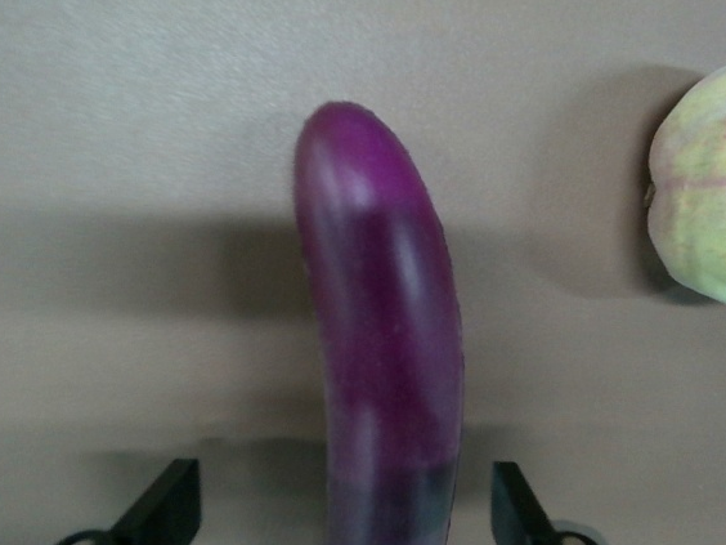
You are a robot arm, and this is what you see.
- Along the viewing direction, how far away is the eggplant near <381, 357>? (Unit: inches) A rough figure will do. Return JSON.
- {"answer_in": 5}
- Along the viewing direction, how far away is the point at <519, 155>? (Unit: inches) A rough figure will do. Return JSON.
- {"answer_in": 6}
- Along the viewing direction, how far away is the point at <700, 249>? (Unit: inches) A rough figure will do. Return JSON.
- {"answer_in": 5}
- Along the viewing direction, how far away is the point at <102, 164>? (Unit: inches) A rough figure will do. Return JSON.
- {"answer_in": 5}
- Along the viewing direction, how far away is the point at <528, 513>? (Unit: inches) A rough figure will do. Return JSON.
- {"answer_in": 5}
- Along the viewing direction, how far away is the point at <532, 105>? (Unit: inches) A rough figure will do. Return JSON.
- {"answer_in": 6}
